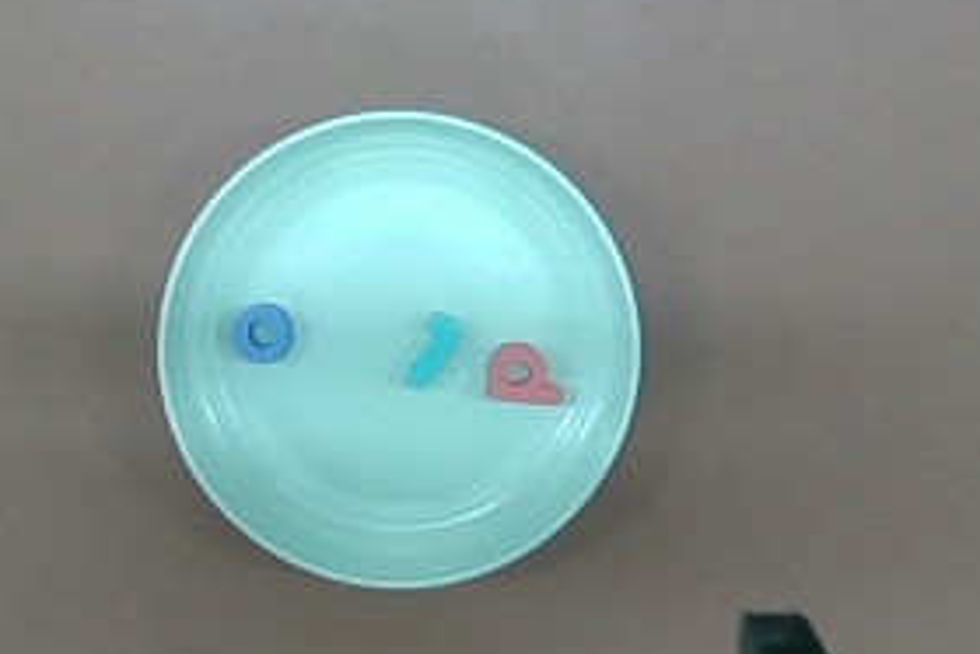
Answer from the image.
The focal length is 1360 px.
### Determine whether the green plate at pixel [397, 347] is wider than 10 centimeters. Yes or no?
Yes

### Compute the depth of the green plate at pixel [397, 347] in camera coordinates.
0.576 meters

